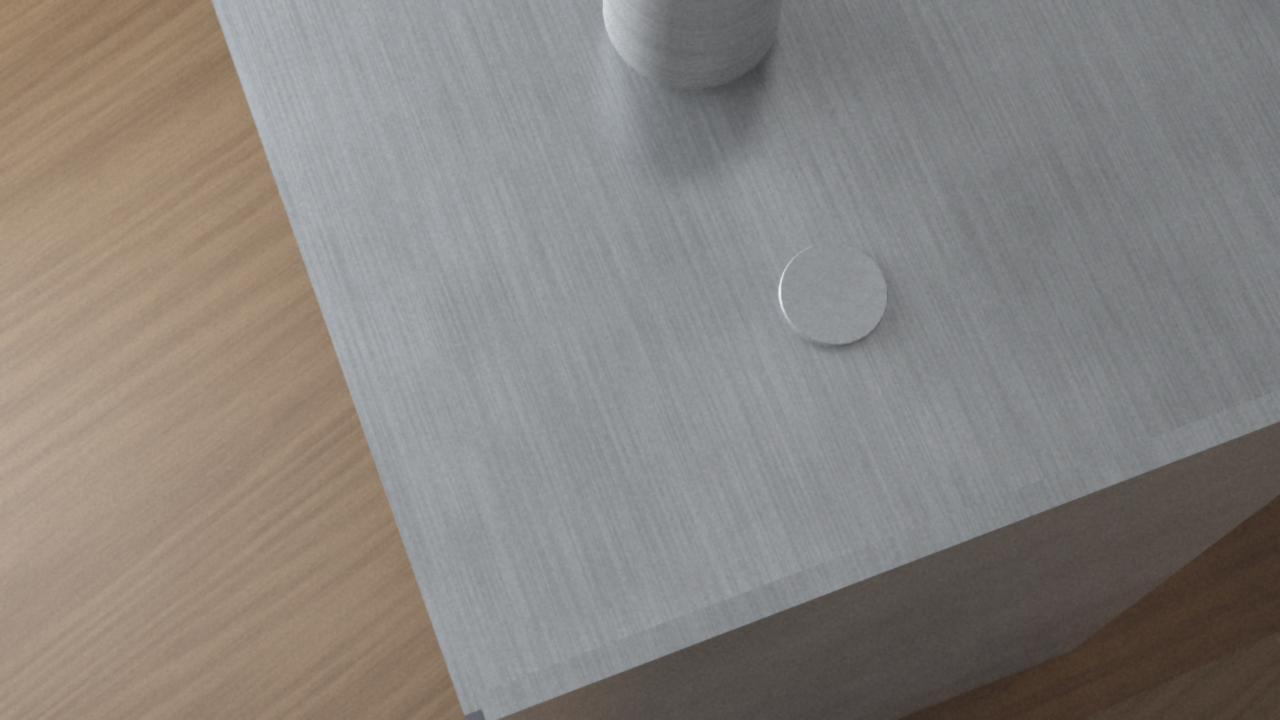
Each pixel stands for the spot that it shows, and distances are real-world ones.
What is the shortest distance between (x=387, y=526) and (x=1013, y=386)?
40.4 cm

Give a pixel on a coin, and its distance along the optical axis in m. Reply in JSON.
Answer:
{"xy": [833, 294], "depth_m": 0.393}

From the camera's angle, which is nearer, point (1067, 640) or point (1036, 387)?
point (1036, 387)

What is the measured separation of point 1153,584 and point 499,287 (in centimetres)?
30.1

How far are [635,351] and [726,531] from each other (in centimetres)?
4.1

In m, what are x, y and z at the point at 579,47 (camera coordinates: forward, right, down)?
(0.412, -0.013, -0.066)

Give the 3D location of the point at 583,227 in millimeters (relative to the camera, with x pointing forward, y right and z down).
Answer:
(399, -12, -27)

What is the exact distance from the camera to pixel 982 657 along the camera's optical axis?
624 millimetres

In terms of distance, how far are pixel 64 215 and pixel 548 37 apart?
17.05 inches

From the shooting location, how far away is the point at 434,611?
0.374m

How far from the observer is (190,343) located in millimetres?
772

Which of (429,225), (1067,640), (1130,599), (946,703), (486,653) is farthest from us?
(946,703)

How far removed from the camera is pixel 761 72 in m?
0.411

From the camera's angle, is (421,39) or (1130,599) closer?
(421,39)

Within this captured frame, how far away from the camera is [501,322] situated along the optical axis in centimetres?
39.2

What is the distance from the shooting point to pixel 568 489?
0.382 metres

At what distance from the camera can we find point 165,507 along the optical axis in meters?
0.751

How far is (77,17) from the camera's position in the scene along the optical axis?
81.7cm
